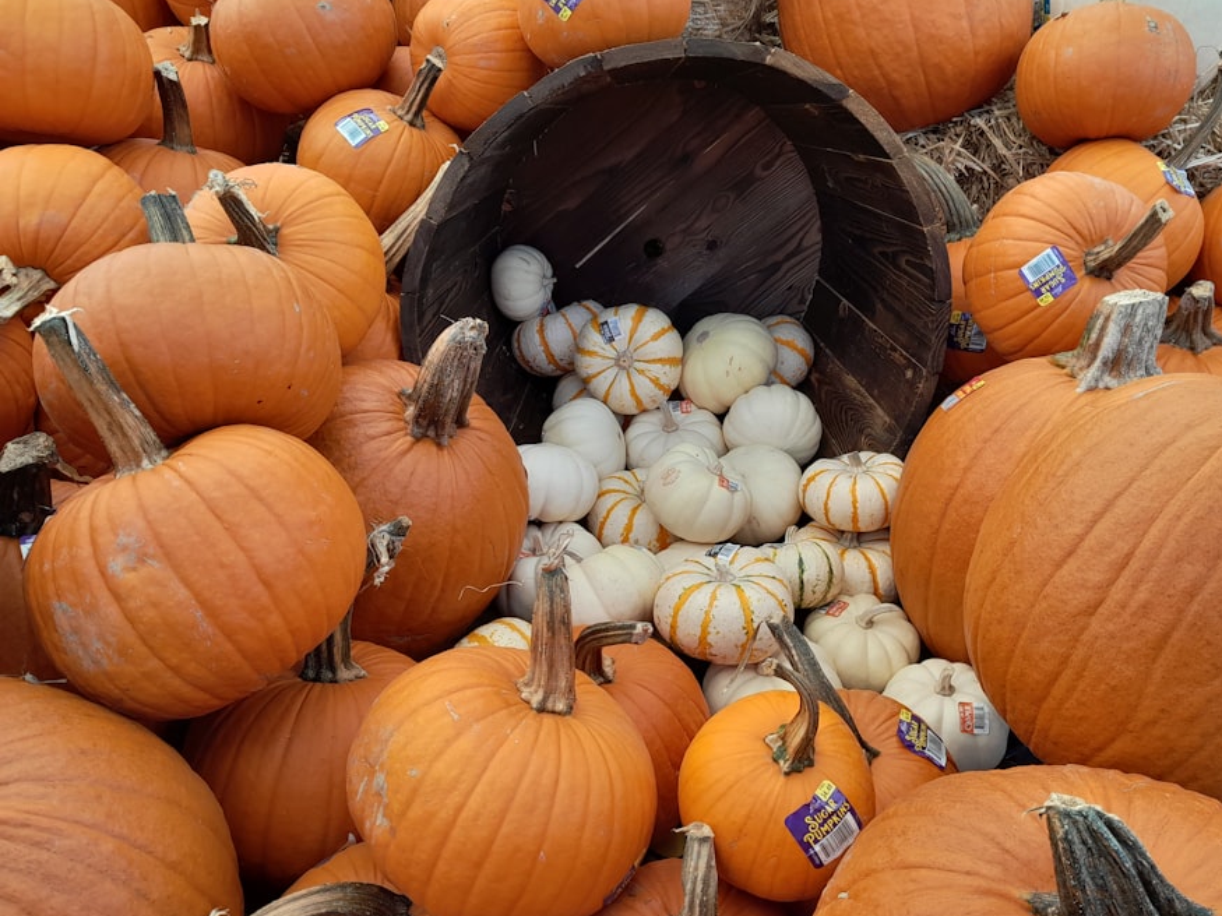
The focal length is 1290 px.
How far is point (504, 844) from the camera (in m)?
0.619
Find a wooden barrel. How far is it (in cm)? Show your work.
Position in the image: (698, 222)
Edge pixels: (443, 176), (946, 264)
Span in pixels = sqrt((946 - 443)^2 + (264 - 176)^2) = 511 px
True span: about 46.4 cm
Depth = focal length * true span / span in pixels = 1290 * 46.4 / 511 = 117.1 cm
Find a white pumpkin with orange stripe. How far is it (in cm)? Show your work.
Position in the image: (722, 605)
Edge pixels: (655, 622), (789, 588)
Span in pixels = sqrt((789 - 655)^2 + (622 - 588)^2) = 138 px
True span: about 9.8 cm
Depth = focal length * true span / span in pixels = 1290 * 9.8 / 138 = 91.6 cm
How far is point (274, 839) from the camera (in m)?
0.713
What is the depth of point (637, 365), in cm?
118.3
